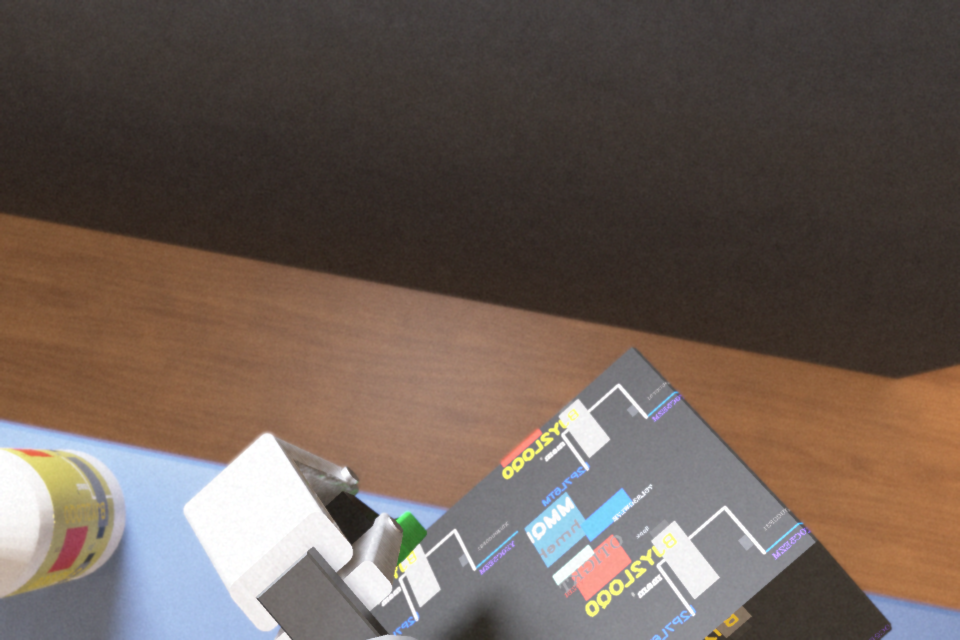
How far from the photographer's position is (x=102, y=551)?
534mm

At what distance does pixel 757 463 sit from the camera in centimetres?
135.1

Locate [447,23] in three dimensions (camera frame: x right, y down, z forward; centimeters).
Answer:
(-1.3, -12.0, 48.8)

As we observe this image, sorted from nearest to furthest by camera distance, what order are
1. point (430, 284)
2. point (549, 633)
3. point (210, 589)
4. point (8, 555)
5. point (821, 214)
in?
point (549, 633)
point (8, 555)
point (210, 589)
point (821, 214)
point (430, 284)

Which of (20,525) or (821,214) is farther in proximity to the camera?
(821,214)

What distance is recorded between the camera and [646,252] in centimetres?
89.2

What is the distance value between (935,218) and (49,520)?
46.3cm

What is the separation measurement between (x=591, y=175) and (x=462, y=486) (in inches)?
28.73

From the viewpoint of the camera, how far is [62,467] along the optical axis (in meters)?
0.50

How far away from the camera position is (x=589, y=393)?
342mm

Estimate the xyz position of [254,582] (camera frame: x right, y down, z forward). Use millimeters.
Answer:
(-44, 52, 238)

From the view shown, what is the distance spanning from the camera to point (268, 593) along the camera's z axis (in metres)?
0.23

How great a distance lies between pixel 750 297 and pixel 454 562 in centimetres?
71.2

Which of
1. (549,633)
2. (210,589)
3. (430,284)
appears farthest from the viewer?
(430,284)

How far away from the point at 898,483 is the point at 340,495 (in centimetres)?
119.0

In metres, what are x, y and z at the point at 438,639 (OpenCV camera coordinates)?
(-0.011, 0.084, 0.316)

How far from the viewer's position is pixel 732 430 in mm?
1357

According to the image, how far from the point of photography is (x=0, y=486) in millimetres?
450

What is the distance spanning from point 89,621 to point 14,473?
0.392ft

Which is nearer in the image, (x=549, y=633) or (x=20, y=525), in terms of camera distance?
(x=549, y=633)

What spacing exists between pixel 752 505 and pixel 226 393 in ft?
3.83

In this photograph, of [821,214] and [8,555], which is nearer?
[8,555]

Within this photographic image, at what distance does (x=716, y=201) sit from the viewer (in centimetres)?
69.6
